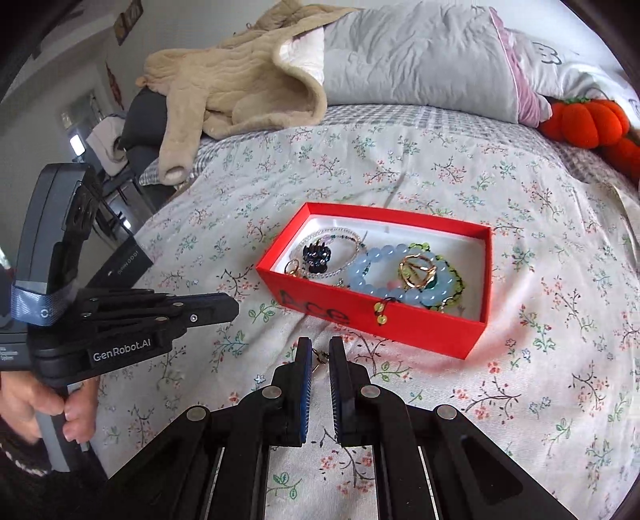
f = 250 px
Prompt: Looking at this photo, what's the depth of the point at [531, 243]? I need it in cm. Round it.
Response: Roughly 20 cm

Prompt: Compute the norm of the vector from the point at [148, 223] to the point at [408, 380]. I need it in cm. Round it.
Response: Roughly 61 cm

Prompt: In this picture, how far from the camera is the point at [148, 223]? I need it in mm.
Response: Roughly 476 mm

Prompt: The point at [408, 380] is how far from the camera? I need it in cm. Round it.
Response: Roughly 16 cm

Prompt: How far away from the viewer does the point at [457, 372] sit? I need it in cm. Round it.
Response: Roughly 15 cm

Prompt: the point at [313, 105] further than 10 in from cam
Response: Yes

